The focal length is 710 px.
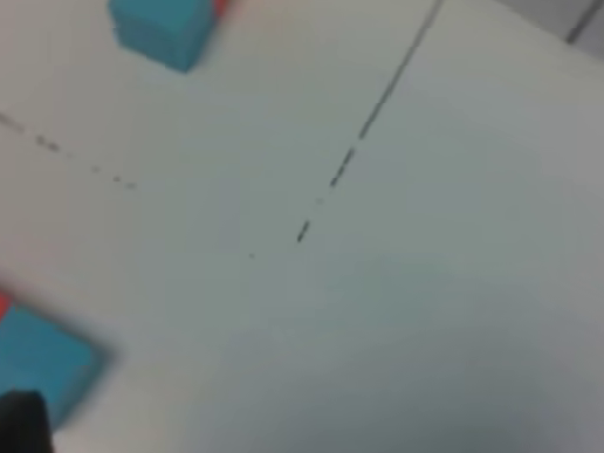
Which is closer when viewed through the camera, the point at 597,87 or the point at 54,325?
the point at 54,325

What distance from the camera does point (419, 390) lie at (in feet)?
1.214

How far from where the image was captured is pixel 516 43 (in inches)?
17.90

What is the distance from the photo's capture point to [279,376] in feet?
1.183

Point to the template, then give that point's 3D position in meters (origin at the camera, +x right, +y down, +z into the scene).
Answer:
(162,7), at (-0.074, -0.116, 0.382)

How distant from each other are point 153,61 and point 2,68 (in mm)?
80

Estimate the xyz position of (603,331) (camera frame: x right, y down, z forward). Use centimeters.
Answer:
(16.9, 5.9, 39.8)

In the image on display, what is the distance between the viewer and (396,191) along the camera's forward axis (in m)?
0.408

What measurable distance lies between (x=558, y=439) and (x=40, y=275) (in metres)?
0.279

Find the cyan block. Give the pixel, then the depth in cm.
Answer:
(28, 358), 31.3 cm

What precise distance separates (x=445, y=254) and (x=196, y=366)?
150 mm

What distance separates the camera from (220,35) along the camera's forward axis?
425 millimetres

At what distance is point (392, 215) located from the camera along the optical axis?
15.83 inches

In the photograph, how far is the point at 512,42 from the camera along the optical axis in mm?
455

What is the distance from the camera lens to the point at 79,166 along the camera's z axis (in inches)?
15.07

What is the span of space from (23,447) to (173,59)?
318mm

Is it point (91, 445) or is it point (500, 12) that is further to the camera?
point (500, 12)

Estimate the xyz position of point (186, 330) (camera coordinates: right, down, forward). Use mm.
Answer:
(-58, 53, 361)
